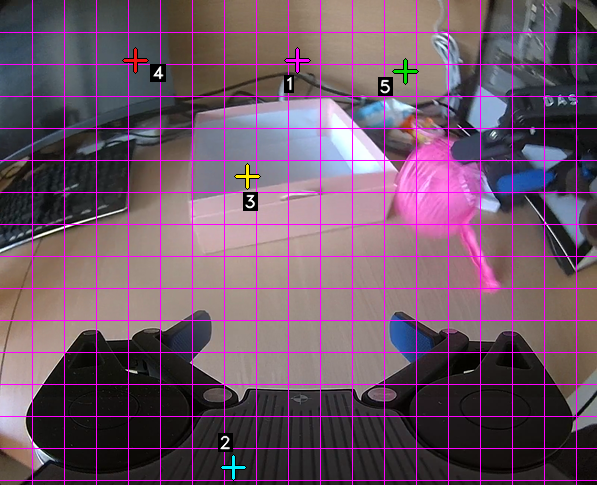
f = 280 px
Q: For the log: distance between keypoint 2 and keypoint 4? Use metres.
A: roughly 0.409 meters
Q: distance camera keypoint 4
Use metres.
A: roughly 0.257 meters
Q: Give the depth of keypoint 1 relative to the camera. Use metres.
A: roughly 0.412 meters
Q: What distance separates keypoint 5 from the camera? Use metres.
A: roughly 0.437 meters
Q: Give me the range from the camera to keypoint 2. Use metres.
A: roughly 0.037 meters
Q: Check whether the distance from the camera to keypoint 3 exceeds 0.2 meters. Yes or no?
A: yes
